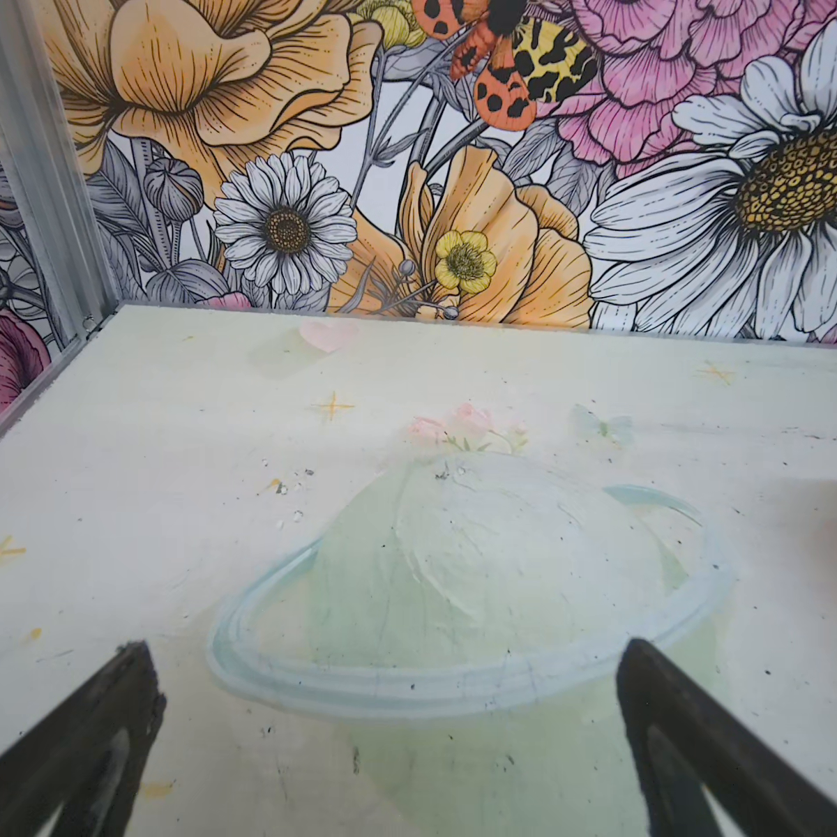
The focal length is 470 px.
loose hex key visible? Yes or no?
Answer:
No
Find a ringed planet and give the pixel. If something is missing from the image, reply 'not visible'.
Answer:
(468, 601)
